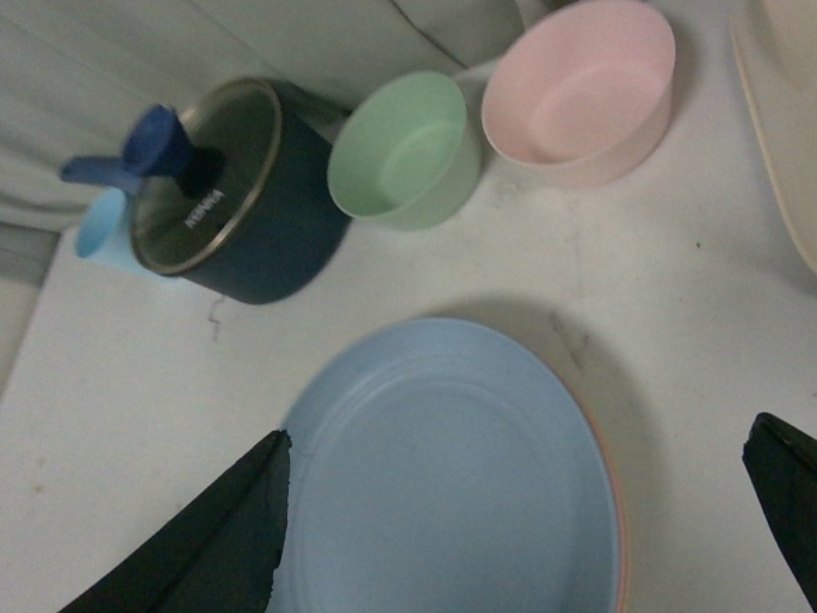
what's the side-to-side gap from the fingers to the light blue plate at (453, 508)
In mm, please. Tell me briefly.
Probably 6 mm left.
At what distance from the camera does the light blue plate at (453, 508) appear in mm? Tell me briefly.
308 mm.
camera image wise should i go up or down to be aiming at the light blue plate at (453, 508)
Tell me briefly.
Down, as the camera sees it.
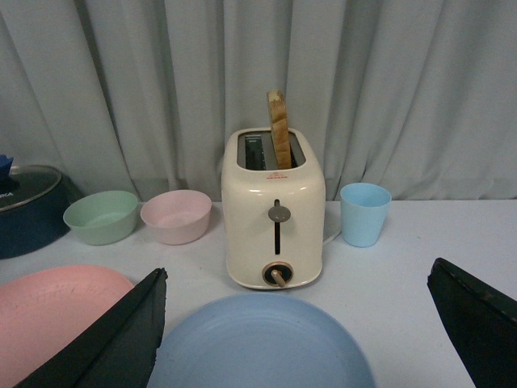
what's the side-to-side gap from the fingers to the pink plate at (49, 306)
In mm, please. Tell me briefly.
Probably 276 mm left.
At what distance from the camera does the pink plate at (49, 306) appear in mm? Tell me briefly.
407 mm.
camera image wise should i go up or down to be aiming at the pink plate at (49, 306)
Tell me briefly.
Down, as the camera sees it.
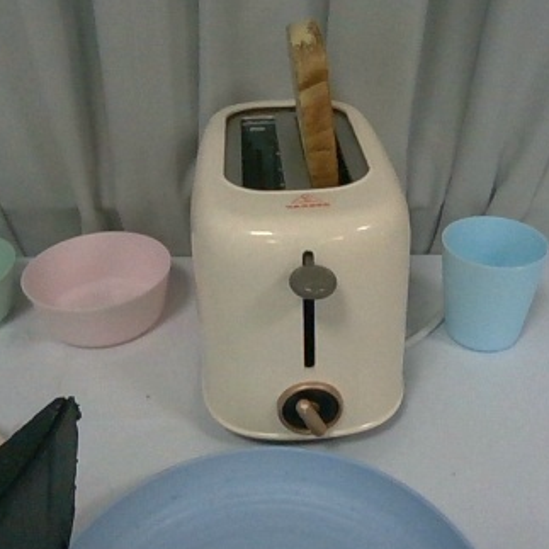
what's the side-to-side gap from the fingers to the light blue plate at (274, 546)
In mm, please. Tell me briefly.
Probably 8 mm left.
At what distance from the camera does the light blue plate at (274, 546) appear in mm? Tell me briefly.
363 mm.
camera image wise should i go up or down to be aiming at the light blue plate at (274, 546)
Tell me briefly.
Down, as the camera sees it.
